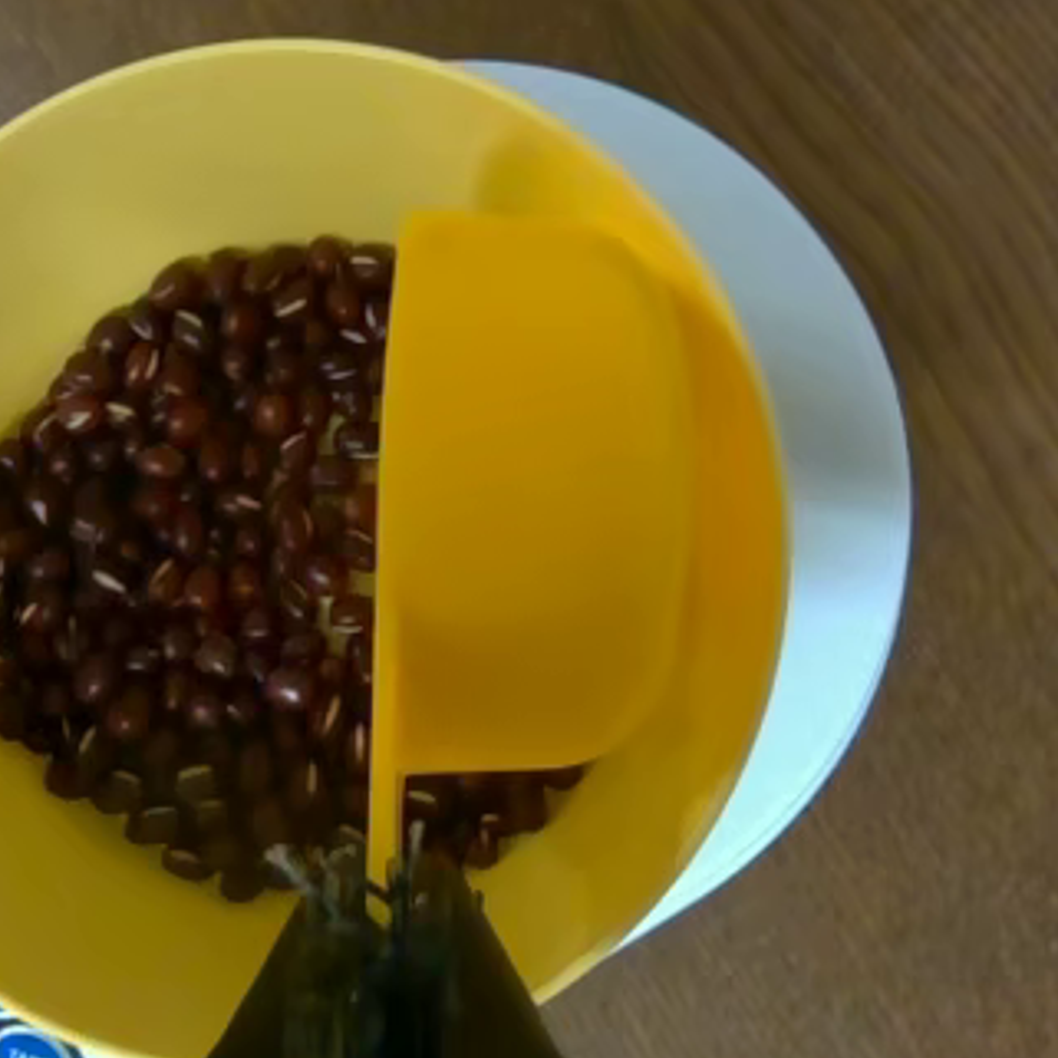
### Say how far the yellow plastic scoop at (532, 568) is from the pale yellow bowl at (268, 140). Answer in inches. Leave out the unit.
2.7

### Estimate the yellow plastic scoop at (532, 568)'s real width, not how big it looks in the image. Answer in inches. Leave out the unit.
1.4

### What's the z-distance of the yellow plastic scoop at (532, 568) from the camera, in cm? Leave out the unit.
11.4

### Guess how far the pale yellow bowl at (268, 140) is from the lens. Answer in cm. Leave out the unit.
13.9

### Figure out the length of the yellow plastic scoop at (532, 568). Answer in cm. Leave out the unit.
6.0

